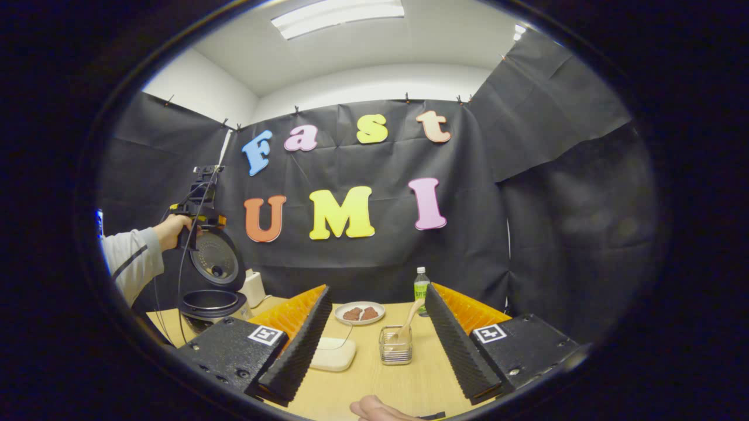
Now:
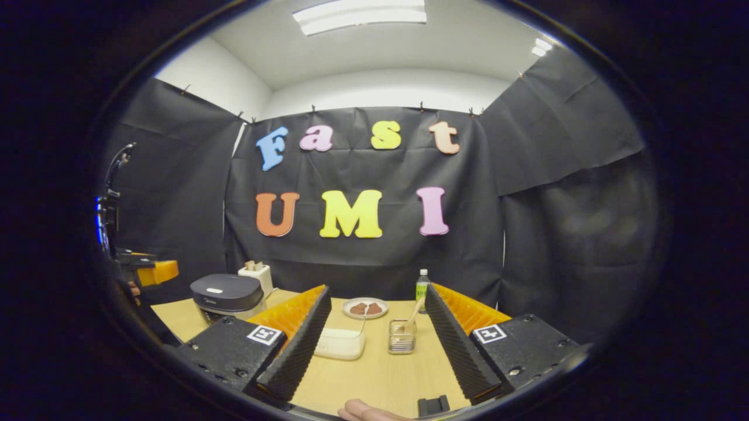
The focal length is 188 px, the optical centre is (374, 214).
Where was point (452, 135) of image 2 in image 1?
[441, 124]
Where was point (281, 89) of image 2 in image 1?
[267, 95]
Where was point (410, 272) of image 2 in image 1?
[408, 271]
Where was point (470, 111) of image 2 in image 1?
[458, 99]
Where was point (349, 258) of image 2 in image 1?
[342, 260]
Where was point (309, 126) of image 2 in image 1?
[294, 127]
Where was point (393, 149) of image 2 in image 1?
[380, 143]
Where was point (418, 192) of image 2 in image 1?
[410, 184]
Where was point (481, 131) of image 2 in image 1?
[472, 118]
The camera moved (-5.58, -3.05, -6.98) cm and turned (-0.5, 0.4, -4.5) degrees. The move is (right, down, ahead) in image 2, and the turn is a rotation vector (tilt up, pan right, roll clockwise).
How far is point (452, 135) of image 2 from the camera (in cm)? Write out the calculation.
Match in image 1: (441, 124)
Lens distortion: too large to triangulate
Depth by eye ~ 112.7 cm
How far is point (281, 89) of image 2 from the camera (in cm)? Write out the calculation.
Match in image 1: (267, 95)
Lens distortion: too large to triangulate
Depth by eye ~ 191.6 cm
